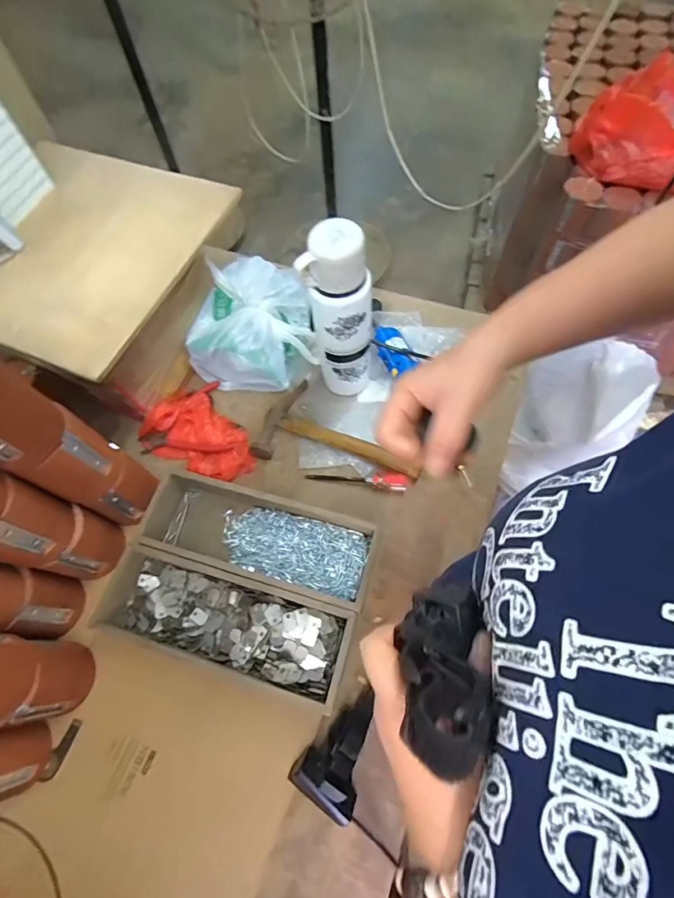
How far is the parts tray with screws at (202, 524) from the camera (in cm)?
55.9
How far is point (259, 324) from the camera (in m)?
0.646
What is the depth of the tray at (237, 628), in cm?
51.8
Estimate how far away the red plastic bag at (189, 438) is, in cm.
65.3
